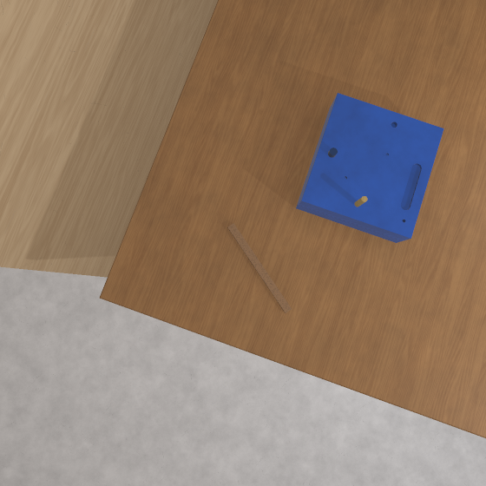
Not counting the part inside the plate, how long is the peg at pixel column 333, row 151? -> around 1.0 centimeters
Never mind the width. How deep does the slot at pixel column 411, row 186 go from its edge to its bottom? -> around 0.4 centimeters
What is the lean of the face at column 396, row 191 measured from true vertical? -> around 90°
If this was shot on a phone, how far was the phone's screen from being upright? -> around 83°
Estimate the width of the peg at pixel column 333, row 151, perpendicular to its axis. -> around 1.2 centimeters
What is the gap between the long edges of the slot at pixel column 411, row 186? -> around 1.5 centimeters
